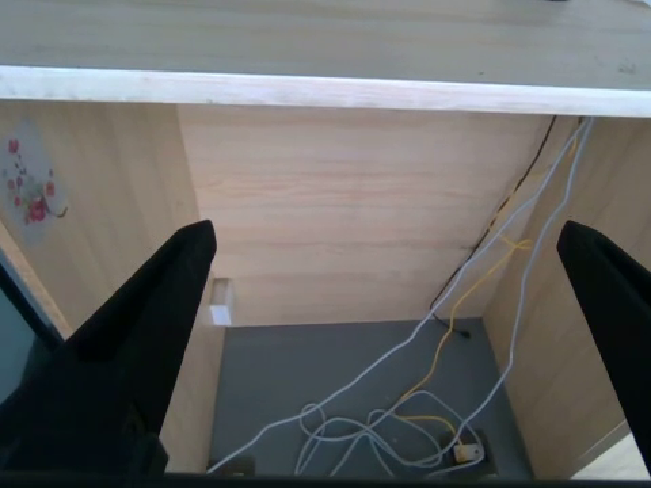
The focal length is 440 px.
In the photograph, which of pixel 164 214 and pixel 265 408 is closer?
pixel 164 214

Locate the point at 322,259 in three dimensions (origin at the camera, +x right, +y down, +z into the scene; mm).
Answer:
(-3, 41, 1076)

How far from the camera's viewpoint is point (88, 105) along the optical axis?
0.491m

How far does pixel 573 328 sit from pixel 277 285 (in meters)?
0.668

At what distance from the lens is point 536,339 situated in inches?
39.43

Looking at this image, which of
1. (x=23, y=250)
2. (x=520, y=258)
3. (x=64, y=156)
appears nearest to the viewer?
(x=23, y=250)

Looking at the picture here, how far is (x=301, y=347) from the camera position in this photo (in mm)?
1206

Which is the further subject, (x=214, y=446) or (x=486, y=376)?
(x=486, y=376)

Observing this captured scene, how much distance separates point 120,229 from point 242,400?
0.688 metres

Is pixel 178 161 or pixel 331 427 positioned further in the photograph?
pixel 331 427

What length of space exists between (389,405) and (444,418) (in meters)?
0.137

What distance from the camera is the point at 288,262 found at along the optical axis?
107.1cm

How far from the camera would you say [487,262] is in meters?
1.106

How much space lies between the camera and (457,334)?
48.52 inches

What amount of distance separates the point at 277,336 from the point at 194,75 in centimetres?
102.2

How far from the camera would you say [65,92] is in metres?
0.273

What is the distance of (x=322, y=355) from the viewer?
3.908ft

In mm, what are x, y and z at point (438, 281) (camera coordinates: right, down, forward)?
(299, 101, 1162)

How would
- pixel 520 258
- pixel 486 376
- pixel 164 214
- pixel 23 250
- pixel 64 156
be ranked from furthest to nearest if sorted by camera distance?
pixel 486 376 > pixel 520 258 > pixel 164 214 > pixel 64 156 > pixel 23 250

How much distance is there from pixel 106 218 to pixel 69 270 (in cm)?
8.9

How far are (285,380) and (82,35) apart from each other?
3.211 ft

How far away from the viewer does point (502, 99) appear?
0.280m

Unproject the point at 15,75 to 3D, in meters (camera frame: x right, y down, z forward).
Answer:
(-0.170, -0.093, 0.267)
